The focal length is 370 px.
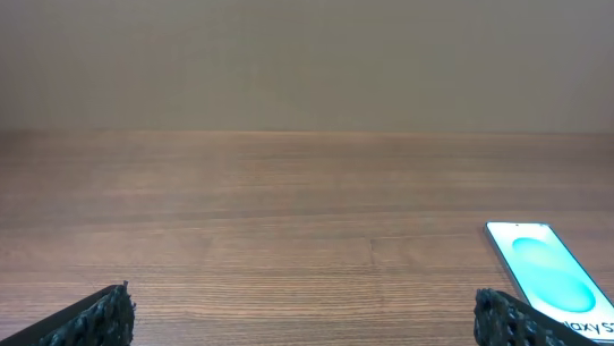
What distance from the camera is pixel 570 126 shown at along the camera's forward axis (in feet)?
2.102

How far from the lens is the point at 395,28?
55.3cm

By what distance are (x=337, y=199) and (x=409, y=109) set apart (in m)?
0.256

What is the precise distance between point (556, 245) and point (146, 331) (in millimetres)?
391

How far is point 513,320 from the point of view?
82 mm

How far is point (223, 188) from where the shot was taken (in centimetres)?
46.9

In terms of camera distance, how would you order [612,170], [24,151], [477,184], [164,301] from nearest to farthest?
[164,301] → [477,184] → [612,170] → [24,151]

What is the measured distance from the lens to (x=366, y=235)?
0.392 m

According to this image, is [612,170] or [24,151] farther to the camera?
[24,151]

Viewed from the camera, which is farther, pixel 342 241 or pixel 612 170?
pixel 612 170

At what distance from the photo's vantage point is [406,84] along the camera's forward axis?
0.597m

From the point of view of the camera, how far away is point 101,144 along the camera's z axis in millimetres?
579

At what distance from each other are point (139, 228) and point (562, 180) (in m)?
0.543

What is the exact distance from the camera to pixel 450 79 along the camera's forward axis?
59.4cm

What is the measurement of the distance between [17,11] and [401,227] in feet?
2.020

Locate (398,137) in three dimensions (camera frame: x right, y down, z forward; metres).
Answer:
(0.152, -0.059, 0.612)

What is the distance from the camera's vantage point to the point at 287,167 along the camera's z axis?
0.522m

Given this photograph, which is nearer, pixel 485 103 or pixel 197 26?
pixel 197 26

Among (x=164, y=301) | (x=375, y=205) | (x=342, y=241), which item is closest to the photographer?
(x=164, y=301)

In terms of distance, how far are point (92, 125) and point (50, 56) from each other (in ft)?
0.390

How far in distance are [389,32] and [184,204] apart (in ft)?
1.270

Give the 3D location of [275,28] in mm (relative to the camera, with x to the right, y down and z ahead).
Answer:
(-46, -215, 551)

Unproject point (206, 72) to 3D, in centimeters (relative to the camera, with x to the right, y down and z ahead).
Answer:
(-15.8, -15.9, 58.2)
